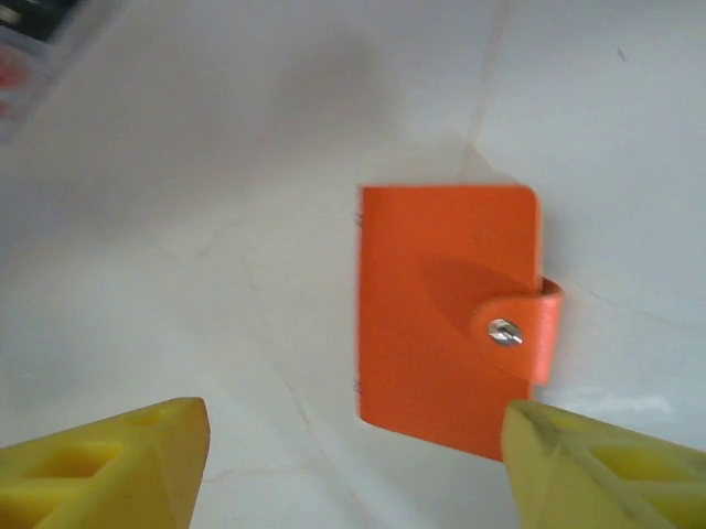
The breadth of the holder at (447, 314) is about 8cm.
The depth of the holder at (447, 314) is 16cm.
